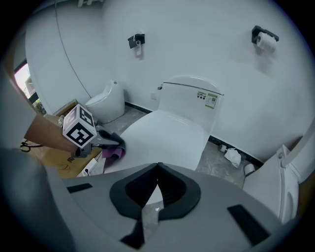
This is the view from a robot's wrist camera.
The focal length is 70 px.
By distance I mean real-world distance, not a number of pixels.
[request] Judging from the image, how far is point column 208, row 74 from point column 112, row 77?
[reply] 174.9 cm
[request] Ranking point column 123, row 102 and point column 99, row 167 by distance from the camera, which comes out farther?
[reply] point column 123, row 102
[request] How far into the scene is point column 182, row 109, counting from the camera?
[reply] 44.4 cm
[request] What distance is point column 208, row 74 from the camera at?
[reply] 43.7 cm
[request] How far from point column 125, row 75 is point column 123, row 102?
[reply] 45.7 cm
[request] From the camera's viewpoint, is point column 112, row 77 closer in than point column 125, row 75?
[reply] nope
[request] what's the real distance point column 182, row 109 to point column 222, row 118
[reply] 45.2 cm
